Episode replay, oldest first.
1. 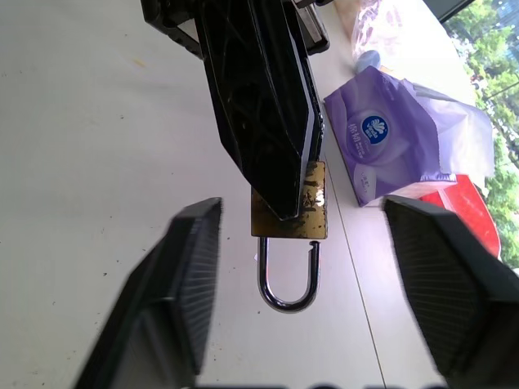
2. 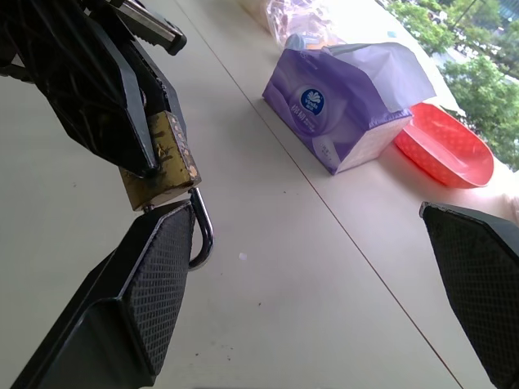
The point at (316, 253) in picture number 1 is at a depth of 11.0cm.
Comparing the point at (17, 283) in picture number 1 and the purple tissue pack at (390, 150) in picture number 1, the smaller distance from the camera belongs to the point at (17, 283) in picture number 1.
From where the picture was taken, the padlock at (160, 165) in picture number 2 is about 10.9cm away.
